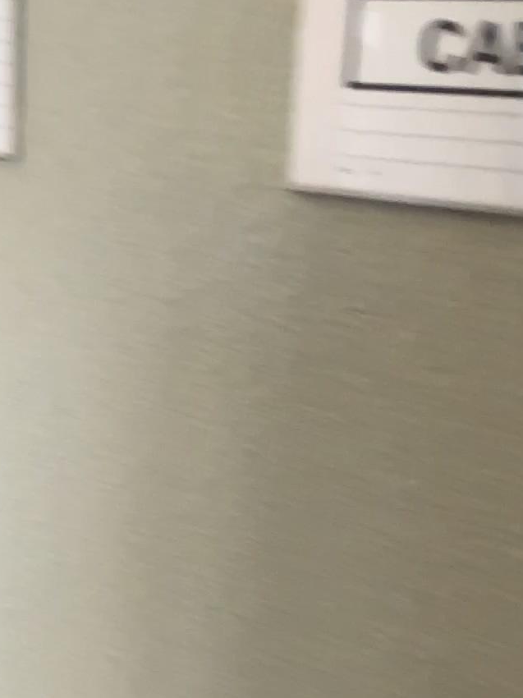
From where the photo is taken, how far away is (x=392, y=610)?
741 mm

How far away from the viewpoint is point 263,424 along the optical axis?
0.78 metres

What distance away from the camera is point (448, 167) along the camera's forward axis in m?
0.68

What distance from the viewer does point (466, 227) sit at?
68 cm

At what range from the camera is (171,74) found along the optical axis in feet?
2.55

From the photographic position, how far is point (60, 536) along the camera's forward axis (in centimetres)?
89

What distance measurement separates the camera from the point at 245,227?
2.51 ft

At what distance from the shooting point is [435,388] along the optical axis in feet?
2.32

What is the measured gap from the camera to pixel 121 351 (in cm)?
83

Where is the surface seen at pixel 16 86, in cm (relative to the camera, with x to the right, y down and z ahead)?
(-16, -17, 85)
